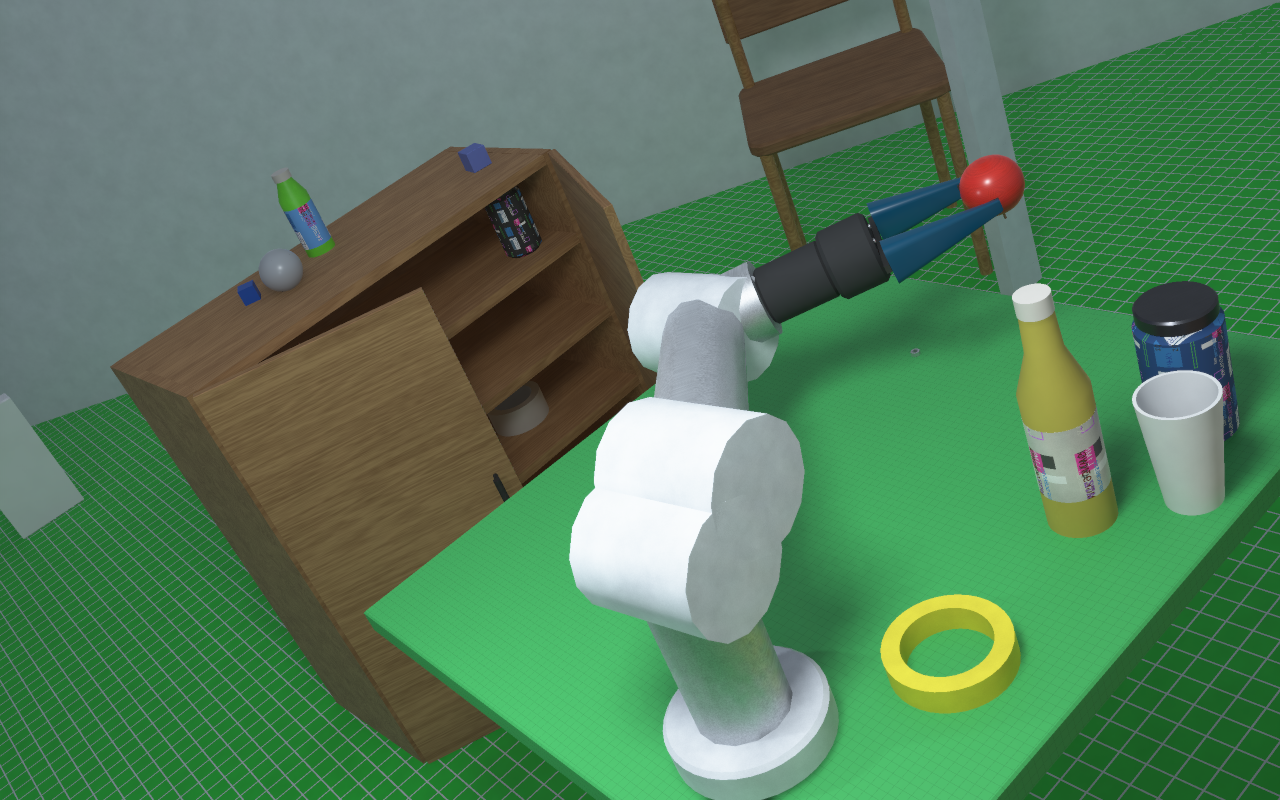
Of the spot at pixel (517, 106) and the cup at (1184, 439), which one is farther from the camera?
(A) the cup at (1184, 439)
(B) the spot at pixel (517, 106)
B
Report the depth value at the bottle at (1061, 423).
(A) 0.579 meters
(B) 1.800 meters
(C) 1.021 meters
C
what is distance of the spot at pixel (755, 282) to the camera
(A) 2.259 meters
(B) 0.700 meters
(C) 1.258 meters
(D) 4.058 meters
C
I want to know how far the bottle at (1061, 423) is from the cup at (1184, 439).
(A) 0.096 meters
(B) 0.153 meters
A
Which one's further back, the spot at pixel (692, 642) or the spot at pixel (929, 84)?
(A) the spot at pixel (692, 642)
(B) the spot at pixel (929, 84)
B
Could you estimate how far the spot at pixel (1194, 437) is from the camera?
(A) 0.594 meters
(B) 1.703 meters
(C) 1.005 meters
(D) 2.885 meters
C
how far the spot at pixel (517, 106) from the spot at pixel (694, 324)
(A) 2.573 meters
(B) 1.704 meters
A
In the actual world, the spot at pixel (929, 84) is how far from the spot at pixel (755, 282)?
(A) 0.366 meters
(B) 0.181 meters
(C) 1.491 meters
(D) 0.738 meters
C
